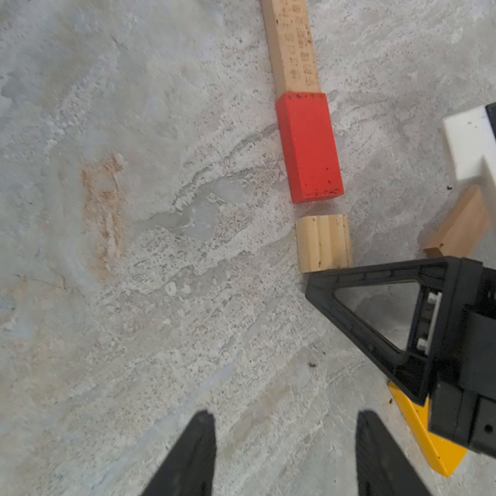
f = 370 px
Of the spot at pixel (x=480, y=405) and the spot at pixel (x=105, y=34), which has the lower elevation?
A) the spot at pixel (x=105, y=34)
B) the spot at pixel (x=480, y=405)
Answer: A
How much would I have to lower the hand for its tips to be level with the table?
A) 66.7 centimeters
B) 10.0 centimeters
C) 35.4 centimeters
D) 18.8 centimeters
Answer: B
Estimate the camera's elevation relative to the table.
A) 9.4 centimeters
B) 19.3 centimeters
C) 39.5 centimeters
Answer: B
